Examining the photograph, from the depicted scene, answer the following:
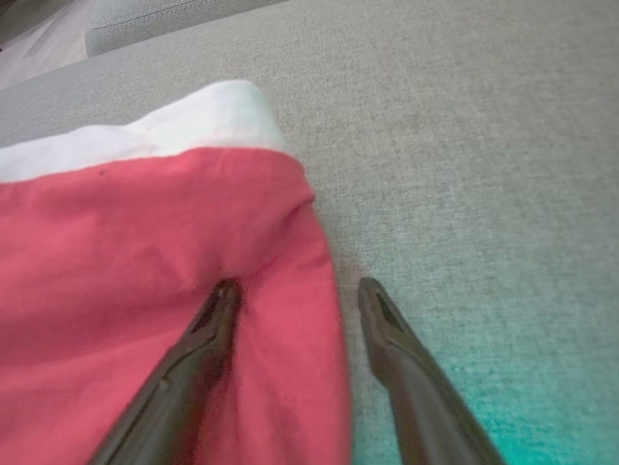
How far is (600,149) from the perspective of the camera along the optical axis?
11.2 centimetres

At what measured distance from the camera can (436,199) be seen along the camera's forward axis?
4.44 inches

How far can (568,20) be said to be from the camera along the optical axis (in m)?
0.152

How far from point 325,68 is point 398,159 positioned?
7.2cm

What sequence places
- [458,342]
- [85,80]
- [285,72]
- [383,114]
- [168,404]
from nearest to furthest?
[168,404] < [458,342] < [383,114] < [285,72] < [85,80]

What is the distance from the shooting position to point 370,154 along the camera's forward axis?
5.04 inches

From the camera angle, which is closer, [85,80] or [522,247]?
[522,247]

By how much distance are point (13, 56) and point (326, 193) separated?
75.05 inches

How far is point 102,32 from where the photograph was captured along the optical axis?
40.7 cm

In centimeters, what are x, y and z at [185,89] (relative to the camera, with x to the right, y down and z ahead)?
(-7.0, -8.1, 18.2)

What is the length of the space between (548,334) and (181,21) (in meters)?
0.457

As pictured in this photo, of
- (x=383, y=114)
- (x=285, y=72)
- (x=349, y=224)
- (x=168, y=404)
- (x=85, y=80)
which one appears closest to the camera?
(x=168, y=404)

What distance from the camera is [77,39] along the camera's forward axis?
48.67 inches

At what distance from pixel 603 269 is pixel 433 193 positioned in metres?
0.051

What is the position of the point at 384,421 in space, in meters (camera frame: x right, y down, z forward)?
(0.019, 0.048, 0.084)

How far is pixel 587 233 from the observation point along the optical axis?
99 millimetres

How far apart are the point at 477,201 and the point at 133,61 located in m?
0.232

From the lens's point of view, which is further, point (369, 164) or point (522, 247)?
point (369, 164)

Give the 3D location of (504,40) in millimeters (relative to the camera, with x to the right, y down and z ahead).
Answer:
(89, -87, 151)

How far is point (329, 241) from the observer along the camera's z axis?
112 millimetres

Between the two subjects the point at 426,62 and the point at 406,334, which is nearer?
the point at 406,334

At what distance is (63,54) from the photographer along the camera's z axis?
1.194m

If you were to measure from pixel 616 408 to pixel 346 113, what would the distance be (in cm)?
12.6
